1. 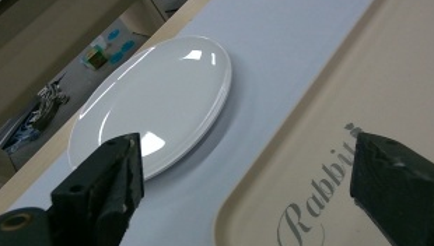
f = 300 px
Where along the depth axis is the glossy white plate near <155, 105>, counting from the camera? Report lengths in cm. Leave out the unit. 33.2
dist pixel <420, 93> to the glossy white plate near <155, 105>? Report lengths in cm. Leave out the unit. 24.2
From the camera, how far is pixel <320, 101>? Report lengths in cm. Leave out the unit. 23.7
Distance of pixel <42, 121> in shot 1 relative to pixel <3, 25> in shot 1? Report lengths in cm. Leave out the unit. 74.9
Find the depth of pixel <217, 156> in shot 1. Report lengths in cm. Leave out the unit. 25.3
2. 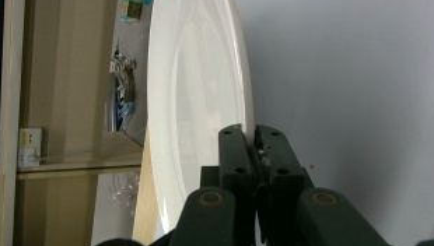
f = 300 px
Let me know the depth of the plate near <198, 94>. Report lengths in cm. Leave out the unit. 21.0
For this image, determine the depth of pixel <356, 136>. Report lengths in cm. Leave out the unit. 15.2
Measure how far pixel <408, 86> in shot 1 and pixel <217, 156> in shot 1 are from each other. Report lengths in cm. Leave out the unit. 15.1
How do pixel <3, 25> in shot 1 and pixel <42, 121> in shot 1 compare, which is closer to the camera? pixel <3, 25> in shot 1
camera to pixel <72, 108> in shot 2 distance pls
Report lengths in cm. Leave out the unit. 134.9
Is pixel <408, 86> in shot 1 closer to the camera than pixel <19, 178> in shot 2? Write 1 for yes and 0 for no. 1
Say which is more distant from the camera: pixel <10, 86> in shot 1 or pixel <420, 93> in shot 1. pixel <10, 86> in shot 1
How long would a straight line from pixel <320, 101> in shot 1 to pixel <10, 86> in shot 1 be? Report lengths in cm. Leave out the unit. 145.8
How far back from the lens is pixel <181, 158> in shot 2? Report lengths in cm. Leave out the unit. 23.6
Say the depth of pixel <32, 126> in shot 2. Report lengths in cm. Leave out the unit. 127.1
